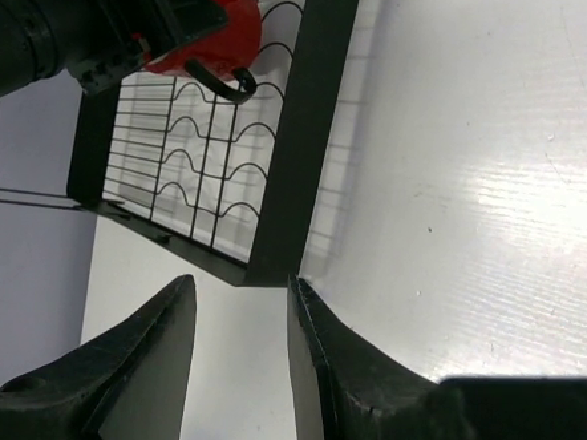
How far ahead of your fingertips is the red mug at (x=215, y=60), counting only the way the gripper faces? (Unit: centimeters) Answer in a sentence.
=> Along where the gripper points, the separation between its tips and the red mug at (x=215, y=60) is 30.1cm.
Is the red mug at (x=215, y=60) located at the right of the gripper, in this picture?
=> no
